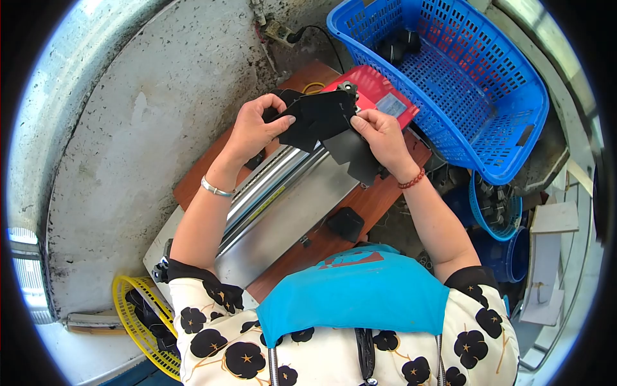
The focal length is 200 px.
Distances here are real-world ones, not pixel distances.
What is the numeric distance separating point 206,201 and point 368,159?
0.840 ft

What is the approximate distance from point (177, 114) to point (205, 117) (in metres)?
0.122

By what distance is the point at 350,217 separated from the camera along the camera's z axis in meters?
0.587

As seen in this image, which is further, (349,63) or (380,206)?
(349,63)

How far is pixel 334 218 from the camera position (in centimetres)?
59.9

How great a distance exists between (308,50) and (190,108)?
1.797 feet

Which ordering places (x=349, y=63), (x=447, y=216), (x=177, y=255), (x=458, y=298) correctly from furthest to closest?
1. (x=349, y=63)
2. (x=447, y=216)
3. (x=177, y=255)
4. (x=458, y=298)

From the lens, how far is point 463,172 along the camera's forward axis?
128.7 centimetres

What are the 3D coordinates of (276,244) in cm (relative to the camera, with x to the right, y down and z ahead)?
(-9.6, 13.7, 55.3)

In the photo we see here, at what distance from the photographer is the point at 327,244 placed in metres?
0.590

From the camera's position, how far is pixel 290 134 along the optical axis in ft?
1.038

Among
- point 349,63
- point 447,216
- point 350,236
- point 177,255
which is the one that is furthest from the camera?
point 349,63

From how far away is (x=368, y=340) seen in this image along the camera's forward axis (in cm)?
14.3

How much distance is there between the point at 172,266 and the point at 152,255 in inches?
24.32

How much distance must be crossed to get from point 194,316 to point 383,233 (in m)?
1.342

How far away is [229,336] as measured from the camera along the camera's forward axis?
0.598 ft

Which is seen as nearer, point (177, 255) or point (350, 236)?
point (177, 255)

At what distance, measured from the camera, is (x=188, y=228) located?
0.242m

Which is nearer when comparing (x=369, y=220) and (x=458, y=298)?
(x=458, y=298)

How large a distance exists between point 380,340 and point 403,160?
0.790ft

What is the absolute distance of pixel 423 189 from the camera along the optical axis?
10.68 inches

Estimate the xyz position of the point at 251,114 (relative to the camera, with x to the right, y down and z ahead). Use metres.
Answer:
(-0.083, -0.118, 0.255)

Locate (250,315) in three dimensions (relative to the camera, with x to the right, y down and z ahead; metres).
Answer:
(-0.082, 0.163, 0.227)
